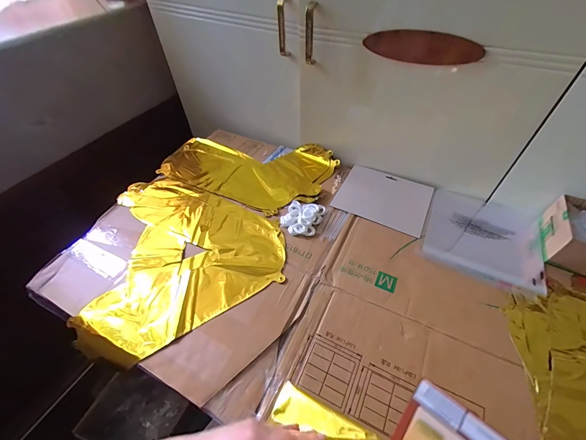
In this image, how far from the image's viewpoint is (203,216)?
1.941 ft

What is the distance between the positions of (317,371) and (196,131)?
99.1 centimetres

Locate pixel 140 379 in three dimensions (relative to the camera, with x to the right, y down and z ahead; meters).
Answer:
(-0.457, 0.477, 0.829)

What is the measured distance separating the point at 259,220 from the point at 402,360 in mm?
355

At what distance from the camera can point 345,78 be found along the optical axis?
23.35 inches

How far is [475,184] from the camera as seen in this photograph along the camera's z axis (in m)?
0.633

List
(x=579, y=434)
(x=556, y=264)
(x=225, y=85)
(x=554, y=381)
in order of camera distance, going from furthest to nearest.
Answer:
(x=225, y=85), (x=556, y=264), (x=554, y=381), (x=579, y=434)

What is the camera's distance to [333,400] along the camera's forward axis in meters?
0.379

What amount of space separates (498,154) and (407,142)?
0.187m

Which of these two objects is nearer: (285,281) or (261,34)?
(285,281)

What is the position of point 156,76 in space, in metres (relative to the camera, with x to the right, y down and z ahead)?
(-0.556, -0.585, 1.131)

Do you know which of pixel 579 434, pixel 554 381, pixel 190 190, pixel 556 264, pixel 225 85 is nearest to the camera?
pixel 579 434

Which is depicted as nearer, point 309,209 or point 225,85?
point 309,209

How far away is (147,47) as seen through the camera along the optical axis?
0.997 m

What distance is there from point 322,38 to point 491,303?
0.569 m

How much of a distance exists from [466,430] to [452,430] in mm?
18

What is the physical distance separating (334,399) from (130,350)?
1.075 ft

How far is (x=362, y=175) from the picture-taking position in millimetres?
683

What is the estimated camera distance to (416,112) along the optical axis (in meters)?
0.635

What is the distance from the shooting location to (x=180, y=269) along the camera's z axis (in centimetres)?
51.0

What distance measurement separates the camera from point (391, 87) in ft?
2.011

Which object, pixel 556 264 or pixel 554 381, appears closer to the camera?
pixel 554 381

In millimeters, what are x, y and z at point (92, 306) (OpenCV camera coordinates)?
(-340, 146, 471)
